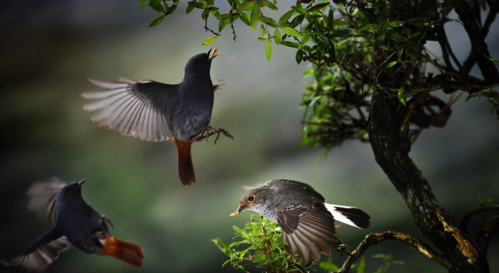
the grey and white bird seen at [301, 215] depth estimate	40 cm
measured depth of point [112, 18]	55 cm
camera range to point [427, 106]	57 cm
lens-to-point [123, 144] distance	54 cm
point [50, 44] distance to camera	53 cm
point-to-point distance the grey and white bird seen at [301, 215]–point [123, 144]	23 cm
